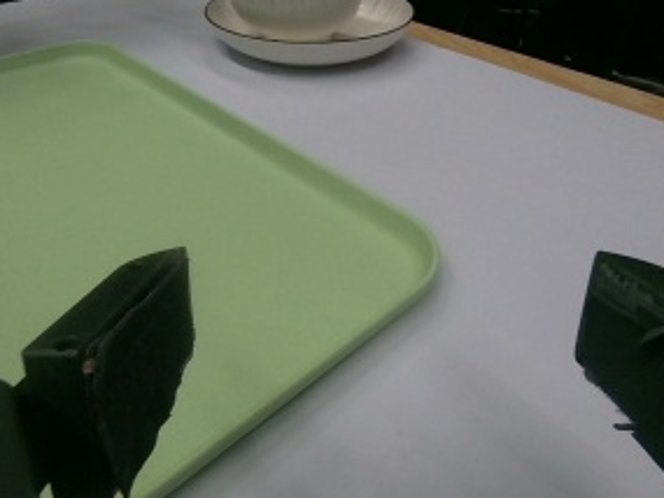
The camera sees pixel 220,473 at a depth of 16.1 cm.
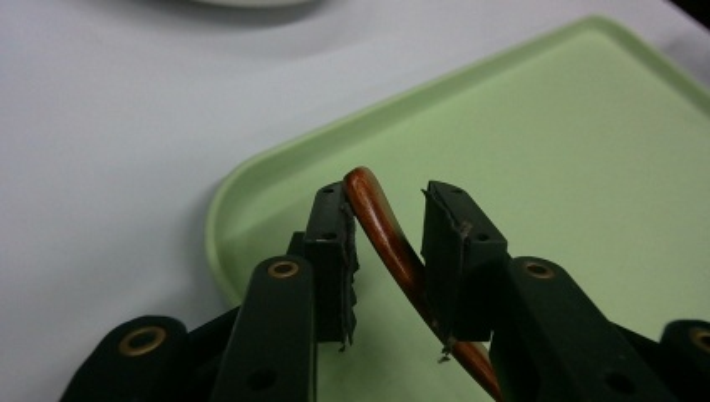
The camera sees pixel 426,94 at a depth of 18.1 cm.
